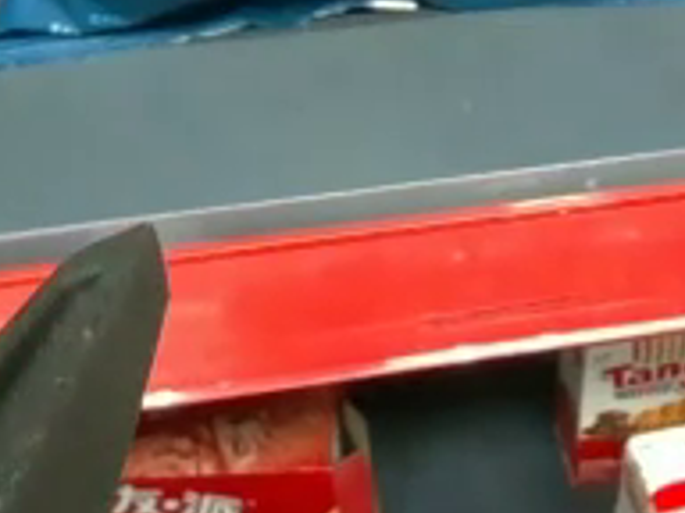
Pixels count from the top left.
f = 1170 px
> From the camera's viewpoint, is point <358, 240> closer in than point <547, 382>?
Yes.
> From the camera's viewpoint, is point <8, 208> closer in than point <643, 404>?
Yes.
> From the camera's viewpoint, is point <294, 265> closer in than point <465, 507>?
Yes.
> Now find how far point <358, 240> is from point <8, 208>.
0.09 m.
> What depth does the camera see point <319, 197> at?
0.32 m.
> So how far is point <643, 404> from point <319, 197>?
0.41 m.
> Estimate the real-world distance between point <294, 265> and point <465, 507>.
0.42 m.
